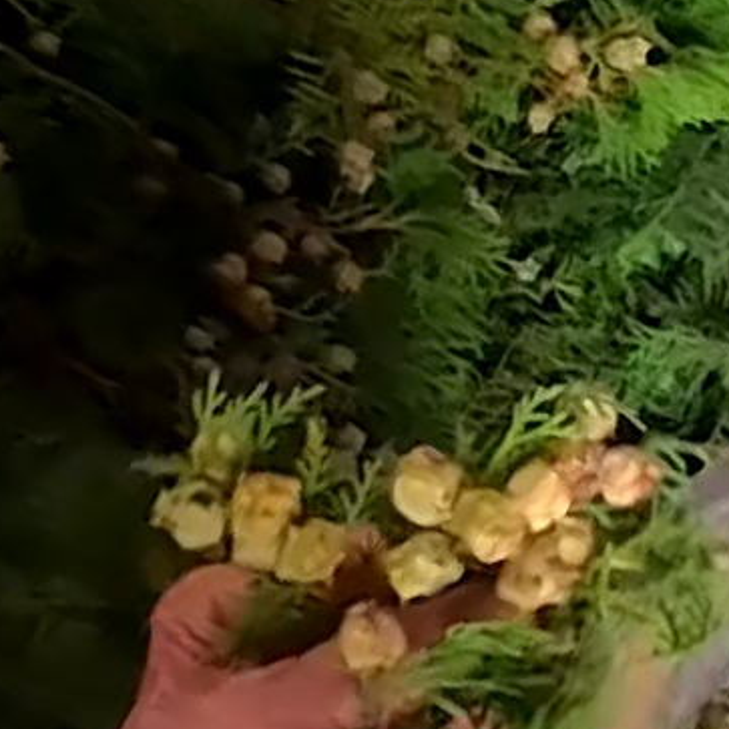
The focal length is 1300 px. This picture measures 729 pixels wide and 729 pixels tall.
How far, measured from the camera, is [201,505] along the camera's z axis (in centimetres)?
24.6

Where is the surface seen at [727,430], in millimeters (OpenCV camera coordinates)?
(185, 34, 648)

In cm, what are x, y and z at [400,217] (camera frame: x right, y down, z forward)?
(1.6, -6.4, 56.5)

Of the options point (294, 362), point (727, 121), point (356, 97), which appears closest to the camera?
point (356, 97)

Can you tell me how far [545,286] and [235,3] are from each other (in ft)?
0.70

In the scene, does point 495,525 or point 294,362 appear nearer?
point 495,525

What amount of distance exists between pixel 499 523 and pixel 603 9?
1.361 ft

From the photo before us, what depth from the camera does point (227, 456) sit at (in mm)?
250

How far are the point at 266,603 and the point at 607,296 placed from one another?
0.46m

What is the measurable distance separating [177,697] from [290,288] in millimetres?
313

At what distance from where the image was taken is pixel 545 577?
0.23 metres

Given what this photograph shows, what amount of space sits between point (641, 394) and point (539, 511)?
46.2 cm

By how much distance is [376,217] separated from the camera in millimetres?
568

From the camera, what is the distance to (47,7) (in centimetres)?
54.8

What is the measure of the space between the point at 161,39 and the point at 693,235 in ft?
0.94

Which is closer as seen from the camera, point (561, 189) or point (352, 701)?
point (352, 701)

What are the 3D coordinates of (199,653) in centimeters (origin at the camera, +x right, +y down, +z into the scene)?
(-3.2, 5.7, 25.4)

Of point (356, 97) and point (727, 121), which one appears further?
point (727, 121)

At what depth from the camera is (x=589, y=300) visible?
668mm

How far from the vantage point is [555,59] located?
0.51 meters

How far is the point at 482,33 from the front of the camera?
1.627 ft

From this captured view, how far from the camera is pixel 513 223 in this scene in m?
0.68

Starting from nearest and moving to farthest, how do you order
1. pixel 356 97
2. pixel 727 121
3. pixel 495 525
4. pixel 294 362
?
pixel 495 525 → pixel 356 97 → pixel 294 362 → pixel 727 121
